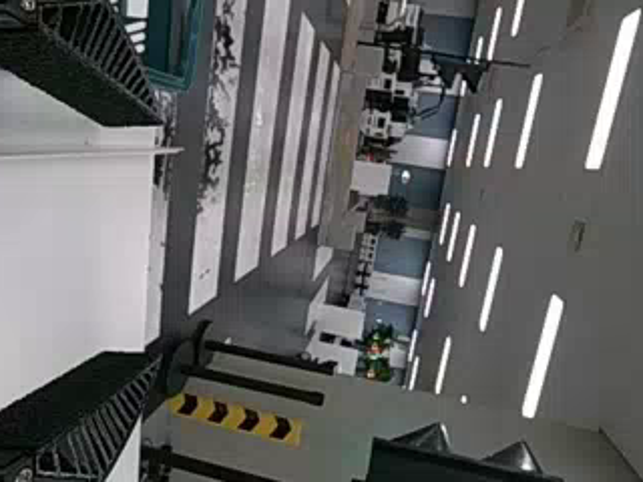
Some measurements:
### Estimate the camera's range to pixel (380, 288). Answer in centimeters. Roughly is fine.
1459 cm

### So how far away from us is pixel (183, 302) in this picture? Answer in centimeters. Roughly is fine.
253 cm

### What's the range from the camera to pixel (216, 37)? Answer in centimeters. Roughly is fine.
233 cm

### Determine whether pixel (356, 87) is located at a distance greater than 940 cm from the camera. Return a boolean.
false

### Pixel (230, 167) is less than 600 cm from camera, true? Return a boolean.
true

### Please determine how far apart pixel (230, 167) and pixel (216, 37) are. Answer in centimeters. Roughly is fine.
81 cm

